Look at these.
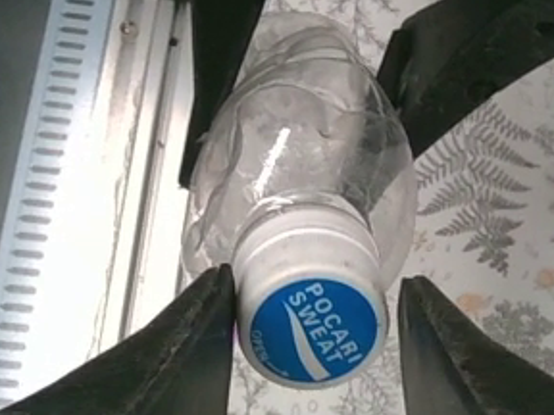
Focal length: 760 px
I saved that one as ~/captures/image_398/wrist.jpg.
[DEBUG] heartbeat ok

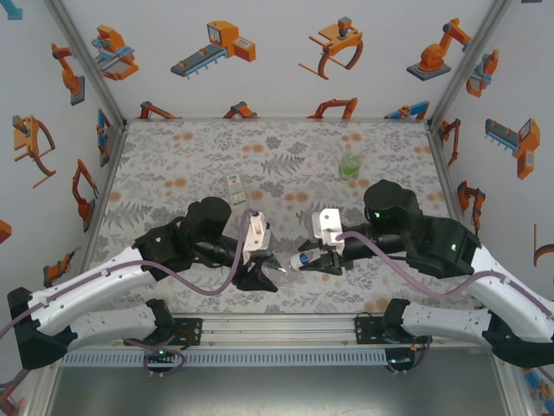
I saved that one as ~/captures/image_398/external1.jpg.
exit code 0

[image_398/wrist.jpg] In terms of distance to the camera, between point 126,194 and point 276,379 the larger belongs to point 126,194.
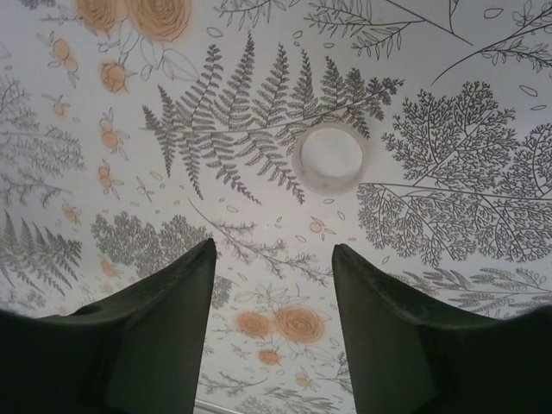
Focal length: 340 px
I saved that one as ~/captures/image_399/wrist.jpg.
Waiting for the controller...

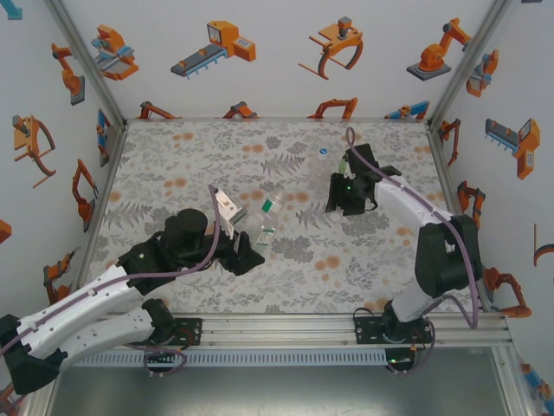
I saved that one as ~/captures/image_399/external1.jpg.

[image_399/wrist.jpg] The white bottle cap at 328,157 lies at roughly 197mm from the camera.
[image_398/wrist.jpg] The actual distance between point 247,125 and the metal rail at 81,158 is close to 330mm.
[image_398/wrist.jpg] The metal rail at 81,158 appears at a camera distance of 493mm.
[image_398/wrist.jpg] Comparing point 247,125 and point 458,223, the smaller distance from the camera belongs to point 247,125.
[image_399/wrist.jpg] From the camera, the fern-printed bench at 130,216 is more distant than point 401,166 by 80mm.
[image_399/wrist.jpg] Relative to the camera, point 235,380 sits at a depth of 332mm.
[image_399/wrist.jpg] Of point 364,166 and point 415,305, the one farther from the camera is point 364,166.
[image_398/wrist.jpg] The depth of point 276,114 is 184mm.
